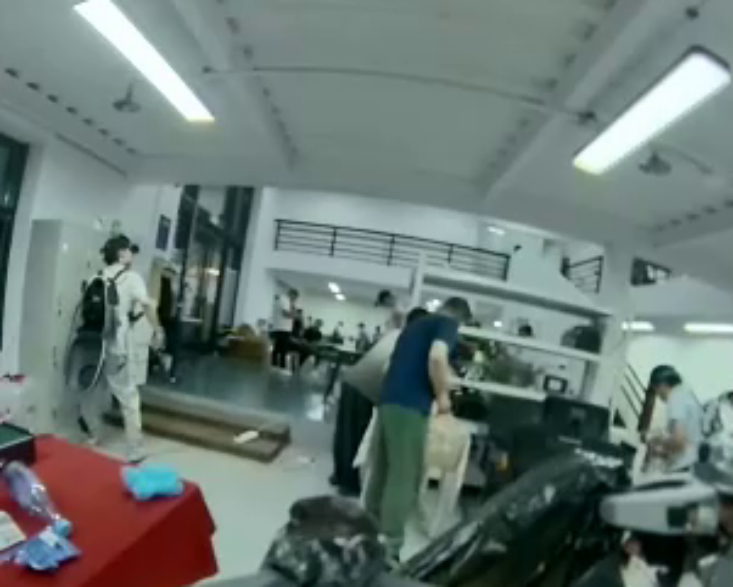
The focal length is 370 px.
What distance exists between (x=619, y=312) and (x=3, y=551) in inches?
169.25

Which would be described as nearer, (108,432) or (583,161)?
(583,161)

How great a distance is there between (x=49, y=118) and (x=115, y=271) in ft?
5.251

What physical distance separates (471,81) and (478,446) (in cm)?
259.5

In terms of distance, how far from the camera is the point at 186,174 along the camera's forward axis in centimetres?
383.8

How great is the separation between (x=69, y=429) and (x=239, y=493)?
1.741 metres

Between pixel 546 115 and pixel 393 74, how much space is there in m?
0.985

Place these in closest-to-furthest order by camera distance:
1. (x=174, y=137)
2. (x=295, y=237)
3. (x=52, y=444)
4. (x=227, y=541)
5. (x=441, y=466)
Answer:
1. (x=52, y=444)
2. (x=227, y=541)
3. (x=441, y=466)
4. (x=174, y=137)
5. (x=295, y=237)

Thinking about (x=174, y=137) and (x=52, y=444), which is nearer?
(x=52, y=444)

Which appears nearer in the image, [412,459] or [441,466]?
[412,459]

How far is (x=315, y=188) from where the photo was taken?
12.716 ft

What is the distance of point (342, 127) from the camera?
3210mm

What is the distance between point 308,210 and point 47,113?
3.667m

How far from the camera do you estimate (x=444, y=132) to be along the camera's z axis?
310.6cm

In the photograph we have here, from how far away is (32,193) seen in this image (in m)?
2.528

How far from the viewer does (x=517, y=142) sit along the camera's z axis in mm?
2853

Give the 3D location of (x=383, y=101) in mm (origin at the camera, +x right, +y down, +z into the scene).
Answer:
(154, -1446, 2770)

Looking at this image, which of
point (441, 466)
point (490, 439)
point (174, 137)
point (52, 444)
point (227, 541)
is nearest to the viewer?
point (52, 444)

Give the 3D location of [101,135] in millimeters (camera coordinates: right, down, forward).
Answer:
(-2572, -1776, 3185)

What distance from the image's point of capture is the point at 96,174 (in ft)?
10.813

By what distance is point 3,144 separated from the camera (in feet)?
7.753

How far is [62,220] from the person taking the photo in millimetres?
2457

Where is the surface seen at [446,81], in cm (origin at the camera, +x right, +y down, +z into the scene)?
(49.6, -127.4, 218.8)
